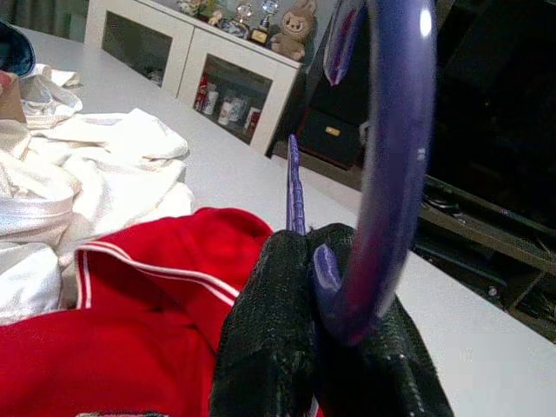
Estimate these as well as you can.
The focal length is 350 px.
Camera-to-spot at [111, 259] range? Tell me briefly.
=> I'd say 199 mm.
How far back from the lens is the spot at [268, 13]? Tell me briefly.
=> 1391 mm.
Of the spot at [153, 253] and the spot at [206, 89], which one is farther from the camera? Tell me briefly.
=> Looks like the spot at [206, 89].
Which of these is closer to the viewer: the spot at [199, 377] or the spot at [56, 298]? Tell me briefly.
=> Closer: the spot at [199, 377]
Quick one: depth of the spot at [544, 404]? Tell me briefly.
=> Somewhere near 355 mm.
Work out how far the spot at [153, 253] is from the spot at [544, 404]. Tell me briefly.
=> roughly 417 mm
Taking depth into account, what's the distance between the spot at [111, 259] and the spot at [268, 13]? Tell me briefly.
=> Roughly 1430 mm.
